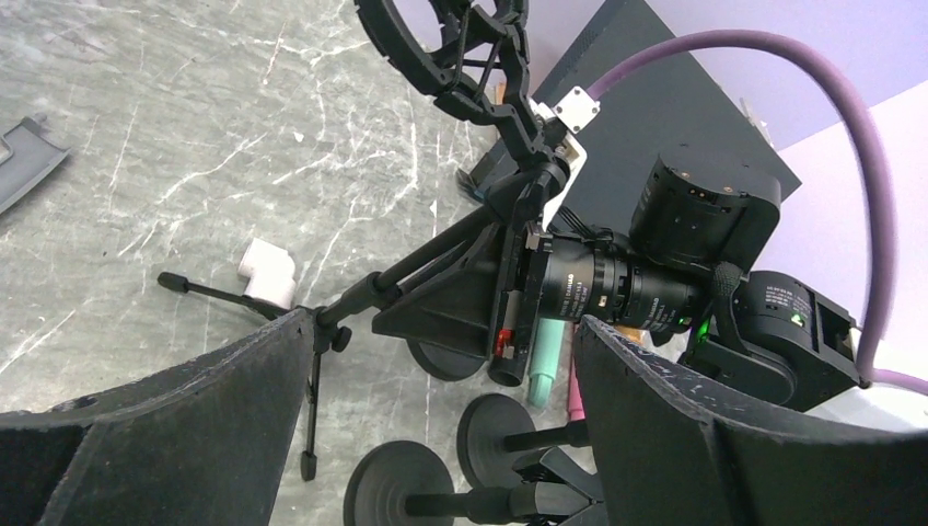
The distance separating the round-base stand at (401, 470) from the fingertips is 32.2 centimetres.
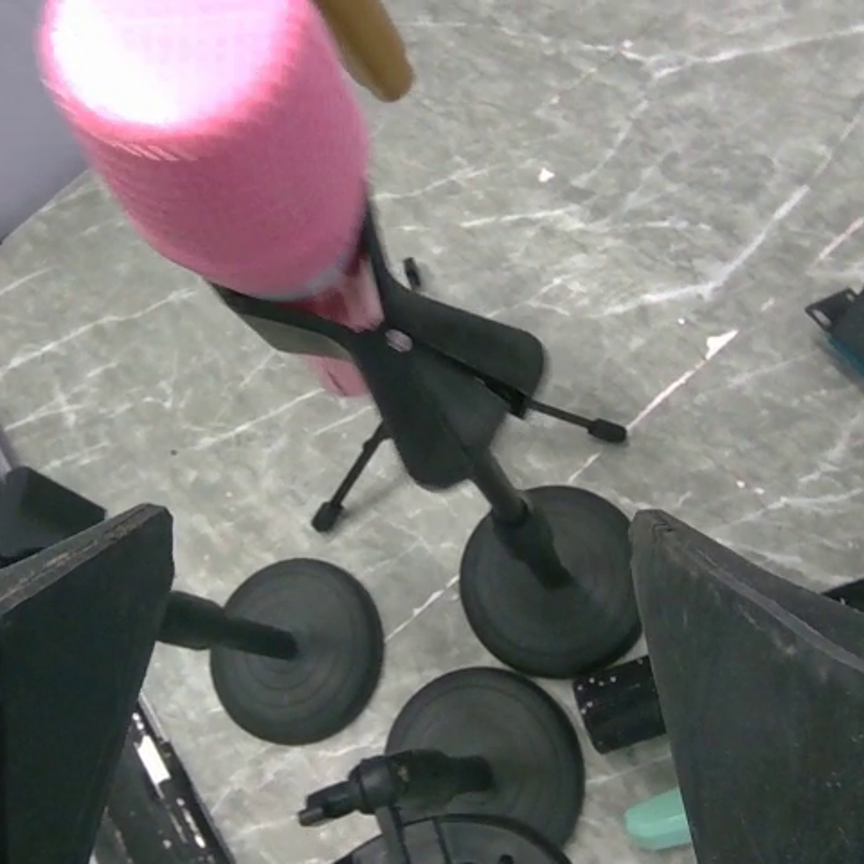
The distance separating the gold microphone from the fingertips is 29.2 centimetres.
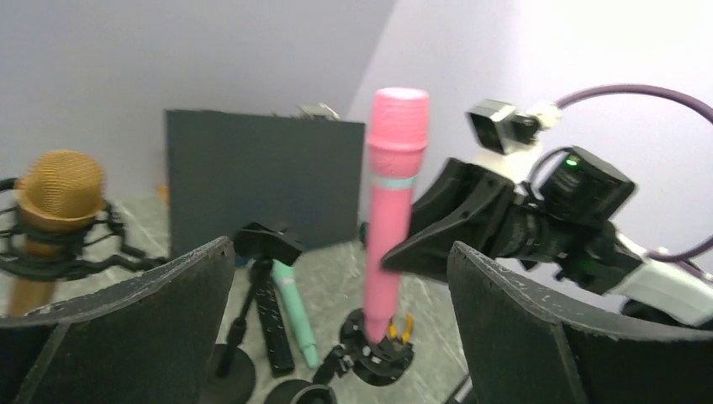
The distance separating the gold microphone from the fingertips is 21.5 centimetres.
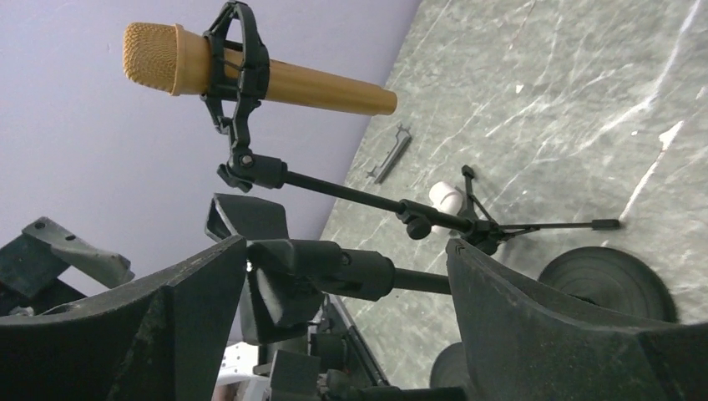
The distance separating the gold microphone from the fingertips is 19.1 centimetres.
